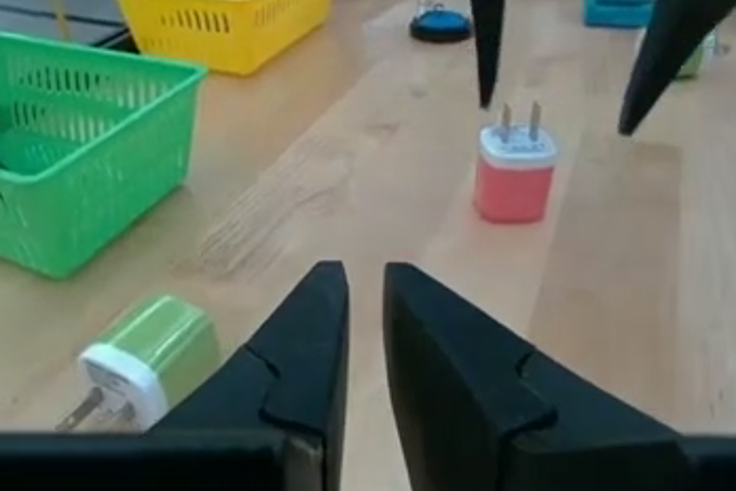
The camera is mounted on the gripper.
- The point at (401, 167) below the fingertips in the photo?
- No
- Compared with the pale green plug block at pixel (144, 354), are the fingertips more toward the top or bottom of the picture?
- Top
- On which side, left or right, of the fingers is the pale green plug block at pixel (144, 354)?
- Left
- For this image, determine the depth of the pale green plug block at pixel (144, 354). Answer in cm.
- 19.8 cm
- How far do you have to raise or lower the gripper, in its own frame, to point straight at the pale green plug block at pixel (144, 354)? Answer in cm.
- 6.4 cm down
